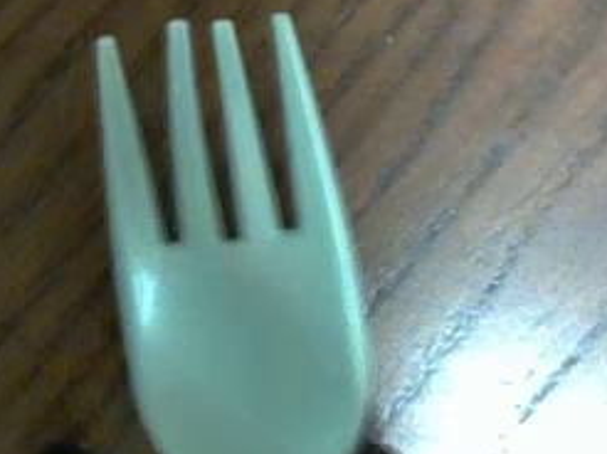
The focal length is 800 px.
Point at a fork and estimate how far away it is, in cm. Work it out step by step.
Location: (240, 312)
Opposite edges: (130, 353), (363, 327)
Size in the image = sqrt((363 - 130)^2 + (353 - 327)^2) = 234 px
Actual size ≈ 2.5 cm
Distance = focal length * actual size / size in the image = 800 * 2.5 / 234 = 8.5 cm
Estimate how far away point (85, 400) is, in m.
0.095
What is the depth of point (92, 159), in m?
0.088
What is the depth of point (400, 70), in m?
0.085
